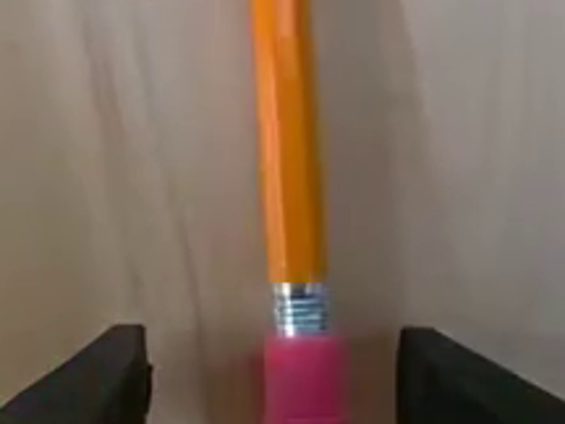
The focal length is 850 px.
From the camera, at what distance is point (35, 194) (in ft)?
0.36

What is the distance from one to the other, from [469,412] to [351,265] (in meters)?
0.04

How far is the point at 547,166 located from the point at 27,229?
0.241 feet

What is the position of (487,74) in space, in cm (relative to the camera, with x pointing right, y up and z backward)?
(2.9, 1.9, -12.3)

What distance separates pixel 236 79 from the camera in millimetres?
116

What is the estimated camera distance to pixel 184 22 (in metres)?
0.12

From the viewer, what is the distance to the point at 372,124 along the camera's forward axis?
12.0cm

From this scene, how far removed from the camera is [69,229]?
112 millimetres

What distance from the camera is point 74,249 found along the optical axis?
11.2 centimetres

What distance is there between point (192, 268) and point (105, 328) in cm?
1.4

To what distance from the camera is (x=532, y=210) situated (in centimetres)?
12.4

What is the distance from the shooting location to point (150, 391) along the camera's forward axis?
0.10 metres

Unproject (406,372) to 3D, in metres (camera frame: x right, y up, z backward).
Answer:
(0.014, -0.019, -0.101)

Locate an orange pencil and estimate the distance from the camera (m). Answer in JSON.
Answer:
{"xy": [273, 32], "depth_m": 0.110}

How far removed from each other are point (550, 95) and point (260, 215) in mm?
45
